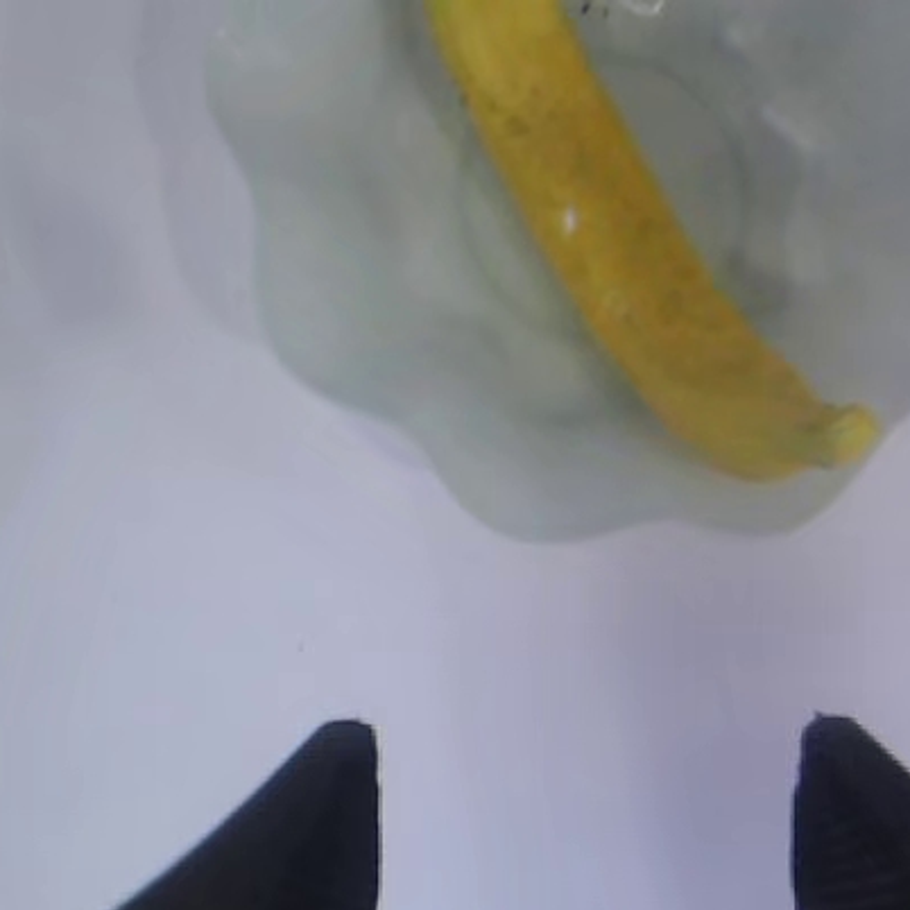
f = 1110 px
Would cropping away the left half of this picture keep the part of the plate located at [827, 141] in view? yes
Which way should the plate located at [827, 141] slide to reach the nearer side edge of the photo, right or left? right
